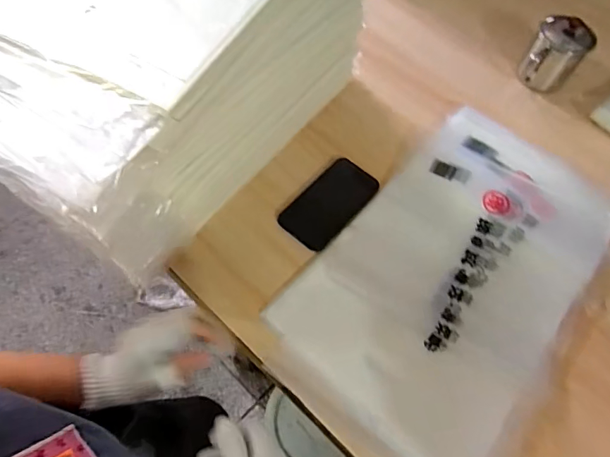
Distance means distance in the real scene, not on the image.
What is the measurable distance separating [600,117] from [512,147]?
16.4cm

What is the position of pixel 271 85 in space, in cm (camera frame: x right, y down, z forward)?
(-4.0, -16.8, 53.8)

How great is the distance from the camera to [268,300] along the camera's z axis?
578 mm

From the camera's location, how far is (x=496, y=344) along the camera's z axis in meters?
0.552

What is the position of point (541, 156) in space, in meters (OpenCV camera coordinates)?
(0.363, -0.111, 0.701)

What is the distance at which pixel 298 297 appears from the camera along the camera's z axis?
57.6cm

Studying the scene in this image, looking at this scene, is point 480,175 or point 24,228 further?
point 24,228

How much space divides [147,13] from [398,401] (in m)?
0.477

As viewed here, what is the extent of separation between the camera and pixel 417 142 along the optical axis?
0.703 meters

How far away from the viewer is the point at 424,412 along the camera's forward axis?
52.0cm

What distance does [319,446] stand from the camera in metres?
1.053

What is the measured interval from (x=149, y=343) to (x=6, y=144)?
0.220 m

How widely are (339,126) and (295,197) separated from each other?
0.474ft

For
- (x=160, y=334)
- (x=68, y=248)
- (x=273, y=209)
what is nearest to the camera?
(x=160, y=334)

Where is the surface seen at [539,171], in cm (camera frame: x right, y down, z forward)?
(35.2, -8.6, 68.4)

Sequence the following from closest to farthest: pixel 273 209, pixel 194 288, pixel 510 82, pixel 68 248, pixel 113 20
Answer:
pixel 113 20, pixel 194 288, pixel 273 209, pixel 510 82, pixel 68 248

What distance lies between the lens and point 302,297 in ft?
1.891

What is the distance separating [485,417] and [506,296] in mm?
158

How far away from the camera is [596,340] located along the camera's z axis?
0.580m

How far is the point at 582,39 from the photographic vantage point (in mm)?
716

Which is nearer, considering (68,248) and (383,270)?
(383,270)

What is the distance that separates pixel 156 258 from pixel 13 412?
272 mm

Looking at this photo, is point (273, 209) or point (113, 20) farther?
point (273, 209)
